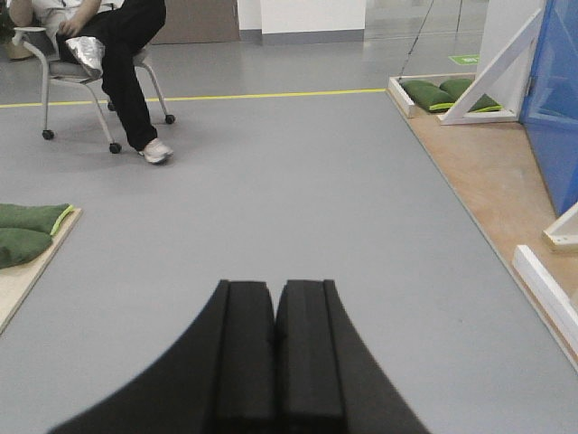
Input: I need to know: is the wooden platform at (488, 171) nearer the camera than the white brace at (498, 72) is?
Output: yes
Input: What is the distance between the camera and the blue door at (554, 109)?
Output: Around 6.1 feet.
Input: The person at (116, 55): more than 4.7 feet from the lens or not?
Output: yes
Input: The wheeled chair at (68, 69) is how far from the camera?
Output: Somewhere near 7.5 feet.
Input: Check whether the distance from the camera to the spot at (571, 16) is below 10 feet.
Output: yes
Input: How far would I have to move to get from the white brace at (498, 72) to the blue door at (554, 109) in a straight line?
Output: Straight line: 1.6 feet.
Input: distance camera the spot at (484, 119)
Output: About 7.9 feet from the camera.
